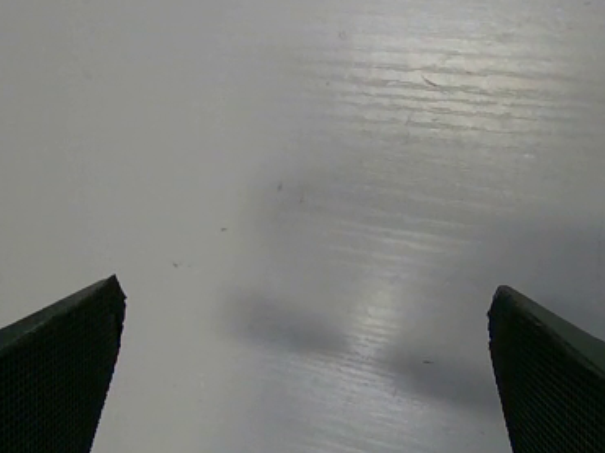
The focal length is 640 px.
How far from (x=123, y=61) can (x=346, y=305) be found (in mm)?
115

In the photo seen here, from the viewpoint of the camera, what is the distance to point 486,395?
19.5 centimetres

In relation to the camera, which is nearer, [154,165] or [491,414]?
[491,414]

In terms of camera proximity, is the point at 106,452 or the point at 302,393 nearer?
the point at 302,393

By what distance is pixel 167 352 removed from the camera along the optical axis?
0.228m

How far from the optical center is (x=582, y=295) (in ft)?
0.608

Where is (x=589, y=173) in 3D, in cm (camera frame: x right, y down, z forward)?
(8.4, -1.5, 18.2)

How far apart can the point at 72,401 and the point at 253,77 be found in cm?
12.4

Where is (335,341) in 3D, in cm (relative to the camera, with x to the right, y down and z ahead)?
(1.1, 3.7, 20.8)

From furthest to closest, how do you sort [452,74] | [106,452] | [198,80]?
[106,452], [198,80], [452,74]

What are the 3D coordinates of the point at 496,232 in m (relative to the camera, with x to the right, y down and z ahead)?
(0.059, 0.002, 0.191)

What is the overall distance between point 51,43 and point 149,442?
0.149m

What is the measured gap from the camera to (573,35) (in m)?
0.181

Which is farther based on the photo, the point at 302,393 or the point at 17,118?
the point at 17,118

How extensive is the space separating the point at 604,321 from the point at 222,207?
0.411ft

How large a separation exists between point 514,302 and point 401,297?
7.4 centimetres

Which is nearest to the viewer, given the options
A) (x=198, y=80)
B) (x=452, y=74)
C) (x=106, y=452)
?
(x=452, y=74)

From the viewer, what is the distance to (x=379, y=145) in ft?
0.658

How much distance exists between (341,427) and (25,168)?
149 millimetres

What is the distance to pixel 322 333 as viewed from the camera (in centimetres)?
21.0

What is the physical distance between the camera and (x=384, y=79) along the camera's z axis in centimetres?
19.9

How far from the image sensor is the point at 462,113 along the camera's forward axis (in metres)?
0.192

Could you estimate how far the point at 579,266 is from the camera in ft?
0.607
